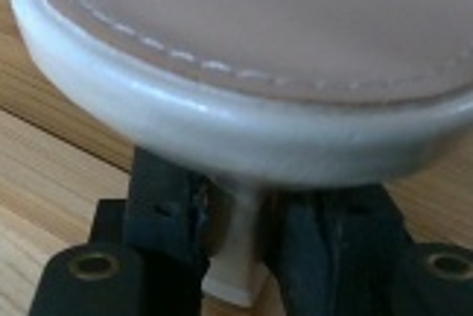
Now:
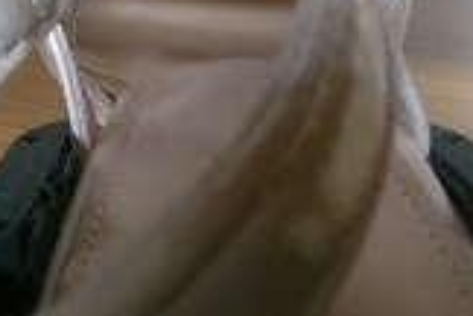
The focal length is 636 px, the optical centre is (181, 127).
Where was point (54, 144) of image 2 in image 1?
on the gripper
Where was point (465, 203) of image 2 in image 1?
on the gripper
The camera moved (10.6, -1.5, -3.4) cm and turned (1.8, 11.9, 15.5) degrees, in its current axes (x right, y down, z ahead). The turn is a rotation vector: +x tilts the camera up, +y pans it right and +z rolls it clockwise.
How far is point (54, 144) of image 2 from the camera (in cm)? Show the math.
Same point in image 1: it moves with the camera, so can't triangulate
Estimated depth ≈ 9.8 cm
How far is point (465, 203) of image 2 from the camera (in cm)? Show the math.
Same point in image 1: it moves with the camera, so can't triangulate
Estimated depth ≈ 8.5 cm
